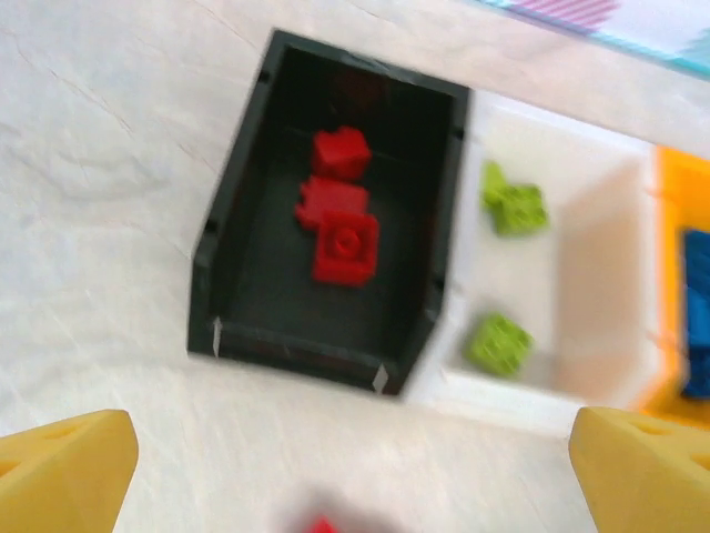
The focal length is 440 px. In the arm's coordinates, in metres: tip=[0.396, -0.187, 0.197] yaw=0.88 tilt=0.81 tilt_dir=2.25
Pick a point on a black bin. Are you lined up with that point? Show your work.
Black bin: pixel (227, 222)
Spot straight below the gripper: (287, 423)
Gap right in the image: about -0.037 m
Gap up in the image: about 0.092 m
Image right, in the arm's axes = (cos(yaw), sin(yaw)) = (cos(0.88), sin(0.88)) = (0.637, 0.771)
Image up, in the arm's axes = (-sin(yaw), cos(yaw)) = (-0.771, 0.637)
Move = gap right * image right + gap up * image up = -0.037 * (0.637, 0.771) + 0.092 * (-0.771, 0.637) = (-0.095, 0.030) m
Target = tip + move = (0.396, -0.187) + (-0.095, 0.030) = (0.301, -0.157) m
Length of the move = sqrt((-0.095)^2 + 0.030^2) = 0.100 m
Lined up (within 0.02 m)? 0.100 >= 0.02, so no
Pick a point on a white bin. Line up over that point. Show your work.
White bin: pixel (567, 300)
Spot straight below the gripper: (287, 423)
Gap right in the image: about 0.190 m
Gap up in the image: about 0.079 m
Image right, in the arm's axes = (cos(yaw), sin(yaw)) = (cos(0.88), sin(0.88)) = (0.637, 0.771)
Image up, in the arm's axes = (-sin(yaw), cos(yaw)) = (-0.771, 0.637)
Move = gap right * image right + gap up * image up = 0.190 * (0.637, 0.771) + 0.079 * (-0.771, 0.637) = (0.060, 0.197) m
Target = tip + move = (0.396, -0.187) + (0.060, 0.197) = (0.456, 0.010) m
Length of the move = sqrt(0.060^2 + 0.197^2) = 0.206 m
Lined up before the move (within 0.02 m)? 0.206 >= 0.02, so no
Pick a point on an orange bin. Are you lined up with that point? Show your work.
Orange bin: pixel (666, 211)
Spot straight below the gripper: (287, 423)
Gap right in the image: about 0.209 m
Gap up in the image: about 0.116 m
Image right, in the arm's axes = (cos(yaw), sin(yaw)) = (cos(0.88), sin(0.88)) = (0.637, 0.771)
Image up, in the arm's axes = (-sin(yaw), cos(yaw)) = (-0.771, 0.637)
Move = gap right * image right + gap up * image up = 0.209 * (0.637, 0.771) + 0.116 * (-0.771, 0.637) = (0.044, 0.235) m
Target = tip + move = (0.396, -0.187) + (0.044, 0.235) = (0.440, 0.048) m
Length of the move = sqrt(0.044^2 + 0.235^2) = 0.239 m
Lined up (within 0.02 m)? 0.239 >= 0.02, so no
